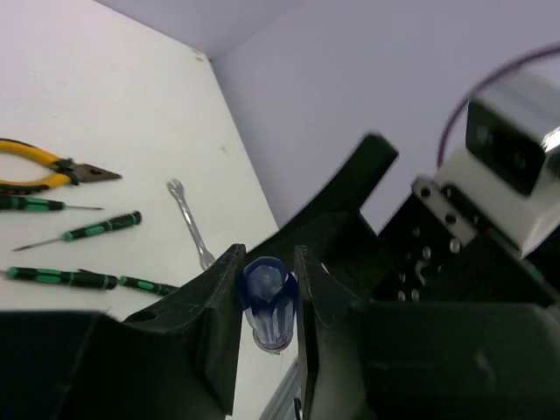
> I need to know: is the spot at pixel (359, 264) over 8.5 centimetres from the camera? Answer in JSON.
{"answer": true}
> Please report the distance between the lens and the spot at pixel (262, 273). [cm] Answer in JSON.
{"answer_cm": 12.3}
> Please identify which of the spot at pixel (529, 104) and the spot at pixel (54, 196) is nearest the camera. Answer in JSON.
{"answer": "spot at pixel (529, 104)"}
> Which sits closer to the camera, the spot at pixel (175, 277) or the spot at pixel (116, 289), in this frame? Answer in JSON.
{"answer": "spot at pixel (116, 289)"}
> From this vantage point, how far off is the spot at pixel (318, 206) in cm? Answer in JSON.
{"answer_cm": 19.3}
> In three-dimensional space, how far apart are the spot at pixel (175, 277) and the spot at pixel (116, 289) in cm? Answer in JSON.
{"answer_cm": 9.4}
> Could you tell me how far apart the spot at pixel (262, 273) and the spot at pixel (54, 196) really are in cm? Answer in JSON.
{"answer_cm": 33.2}
